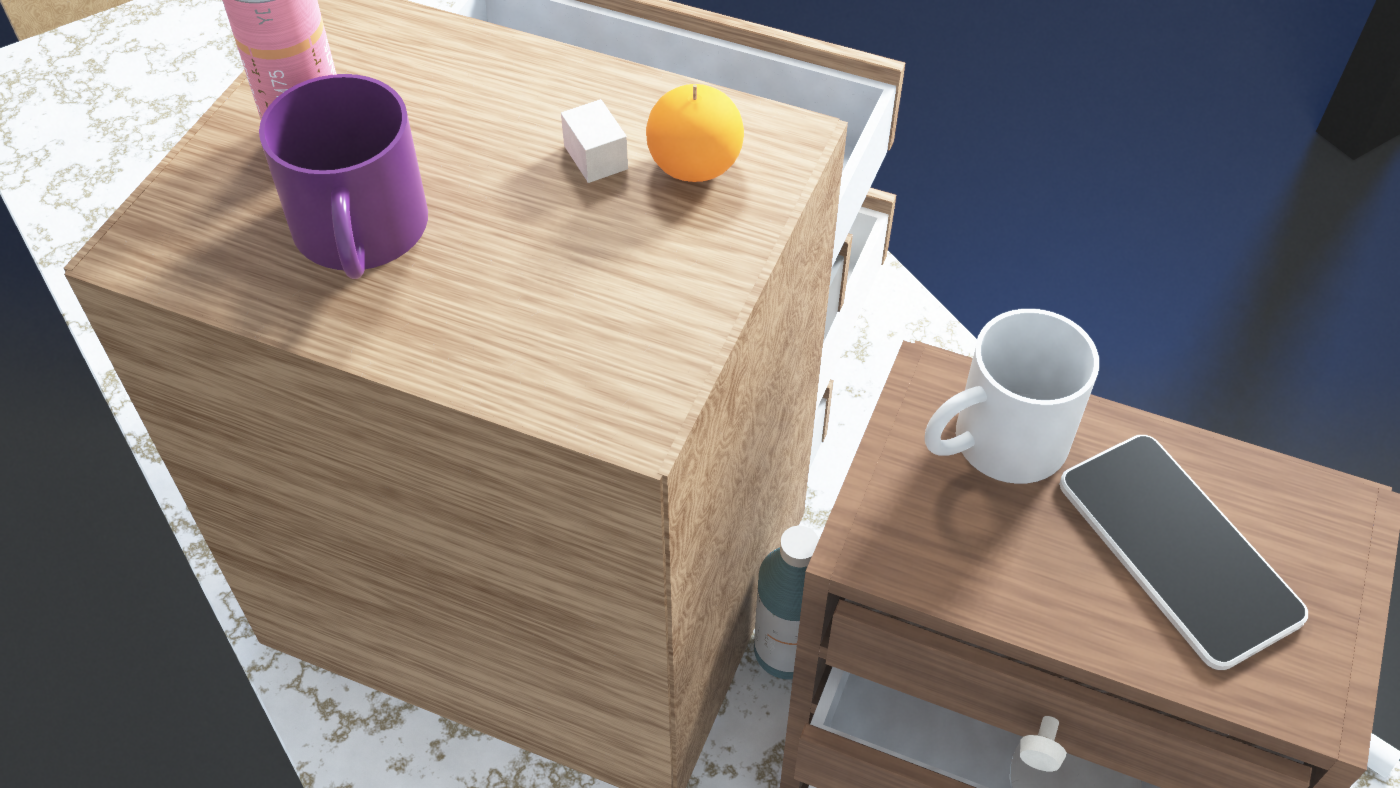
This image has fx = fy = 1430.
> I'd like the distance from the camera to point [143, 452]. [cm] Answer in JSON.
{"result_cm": 137.5}
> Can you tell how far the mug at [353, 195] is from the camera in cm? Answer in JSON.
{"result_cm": 82.0}
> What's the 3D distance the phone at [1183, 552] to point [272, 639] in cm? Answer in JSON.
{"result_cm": 76.3}
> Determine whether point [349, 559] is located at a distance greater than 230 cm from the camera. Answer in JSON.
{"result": false}
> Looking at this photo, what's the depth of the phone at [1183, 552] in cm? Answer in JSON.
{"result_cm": 87.5}
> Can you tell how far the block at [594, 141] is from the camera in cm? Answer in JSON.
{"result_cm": 89.5}
